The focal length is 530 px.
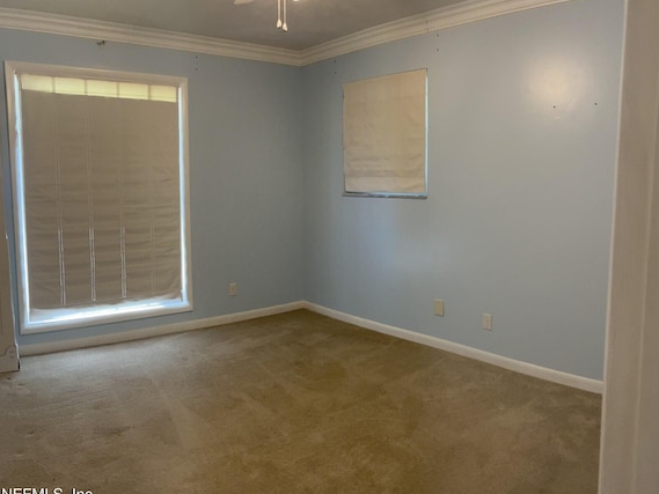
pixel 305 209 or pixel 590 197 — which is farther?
pixel 305 209

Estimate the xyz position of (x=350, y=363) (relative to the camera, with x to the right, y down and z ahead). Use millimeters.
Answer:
(152, 858, 3905)

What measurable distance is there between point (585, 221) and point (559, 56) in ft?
3.47

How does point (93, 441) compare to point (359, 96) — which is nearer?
point (93, 441)

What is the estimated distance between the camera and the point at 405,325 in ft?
14.7

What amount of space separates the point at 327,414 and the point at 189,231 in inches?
90.7

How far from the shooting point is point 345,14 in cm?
395

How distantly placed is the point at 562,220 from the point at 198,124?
3057mm

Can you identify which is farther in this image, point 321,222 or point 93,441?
point 321,222

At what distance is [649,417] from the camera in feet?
1.27

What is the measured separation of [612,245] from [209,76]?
4.73m

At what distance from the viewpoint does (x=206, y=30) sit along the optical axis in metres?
4.34

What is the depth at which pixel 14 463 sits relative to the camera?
99.8 inches

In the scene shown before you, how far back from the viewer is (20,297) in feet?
13.0

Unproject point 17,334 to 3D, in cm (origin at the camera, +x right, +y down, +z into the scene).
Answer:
(-237, 67, 399)

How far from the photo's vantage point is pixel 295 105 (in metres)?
5.27

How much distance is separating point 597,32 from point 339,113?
2260 mm

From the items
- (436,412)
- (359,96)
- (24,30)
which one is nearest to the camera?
(436,412)

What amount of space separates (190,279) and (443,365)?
90.7 inches

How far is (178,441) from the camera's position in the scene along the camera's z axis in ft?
9.09

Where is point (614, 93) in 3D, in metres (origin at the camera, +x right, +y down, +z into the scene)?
(1.68, -0.91, 3.14)

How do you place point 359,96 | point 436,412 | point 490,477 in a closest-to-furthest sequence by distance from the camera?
point 490,477
point 436,412
point 359,96

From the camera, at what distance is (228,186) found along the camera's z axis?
193 inches
